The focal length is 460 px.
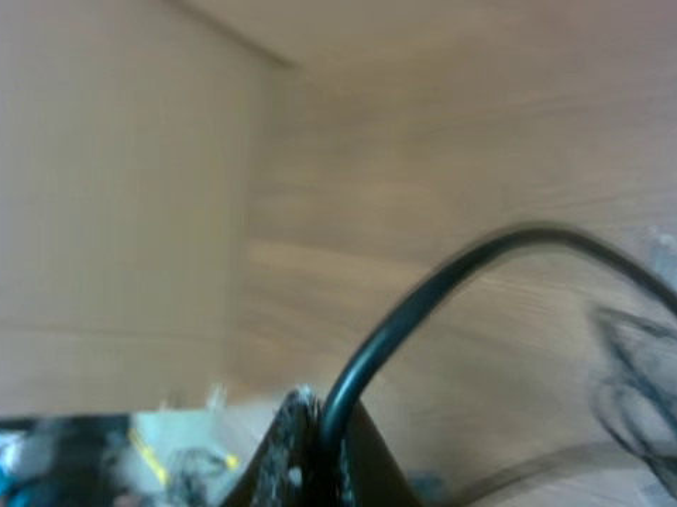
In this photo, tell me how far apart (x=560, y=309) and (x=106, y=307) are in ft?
2.41

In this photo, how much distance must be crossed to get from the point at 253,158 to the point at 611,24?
2.266ft

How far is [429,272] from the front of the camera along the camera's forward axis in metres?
0.61

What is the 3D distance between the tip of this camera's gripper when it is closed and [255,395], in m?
0.81

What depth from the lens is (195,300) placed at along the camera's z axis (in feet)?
3.05

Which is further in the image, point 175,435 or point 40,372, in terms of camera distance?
point 175,435

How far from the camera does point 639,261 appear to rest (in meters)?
0.43

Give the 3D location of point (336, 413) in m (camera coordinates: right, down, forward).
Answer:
(0.000, 0.027, 0.079)

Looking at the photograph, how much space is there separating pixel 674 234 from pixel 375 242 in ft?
1.23

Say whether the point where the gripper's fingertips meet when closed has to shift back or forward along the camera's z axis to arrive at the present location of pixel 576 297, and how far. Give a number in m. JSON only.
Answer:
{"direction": "forward", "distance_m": 0.376}

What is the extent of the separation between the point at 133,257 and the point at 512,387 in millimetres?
678

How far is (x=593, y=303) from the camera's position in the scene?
45.9 centimetres

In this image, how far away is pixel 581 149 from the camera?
0.49m

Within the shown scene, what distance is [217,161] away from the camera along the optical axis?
93.3 cm

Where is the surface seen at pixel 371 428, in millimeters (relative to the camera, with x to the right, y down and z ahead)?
(6, 30, 78)

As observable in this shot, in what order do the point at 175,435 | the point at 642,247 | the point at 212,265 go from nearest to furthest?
the point at 642,247, the point at 212,265, the point at 175,435

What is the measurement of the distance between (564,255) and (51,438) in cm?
376.6

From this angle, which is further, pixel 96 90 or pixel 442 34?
pixel 96 90

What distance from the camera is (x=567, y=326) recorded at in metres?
0.47

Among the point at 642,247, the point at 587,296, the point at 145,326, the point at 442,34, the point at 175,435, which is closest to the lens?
the point at 642,247

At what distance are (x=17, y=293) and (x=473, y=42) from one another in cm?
79.1

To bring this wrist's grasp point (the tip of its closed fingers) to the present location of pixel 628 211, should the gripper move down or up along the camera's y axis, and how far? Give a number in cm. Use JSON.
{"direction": "up", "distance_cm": 7.5}

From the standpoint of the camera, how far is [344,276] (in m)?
0.73

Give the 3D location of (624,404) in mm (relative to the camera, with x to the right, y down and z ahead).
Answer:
(266, 141, 425)

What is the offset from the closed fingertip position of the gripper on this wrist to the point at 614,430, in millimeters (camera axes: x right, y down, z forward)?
(259, 131, 333)

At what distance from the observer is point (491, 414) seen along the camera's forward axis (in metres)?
0.52

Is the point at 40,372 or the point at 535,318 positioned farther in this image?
the point at 40,372
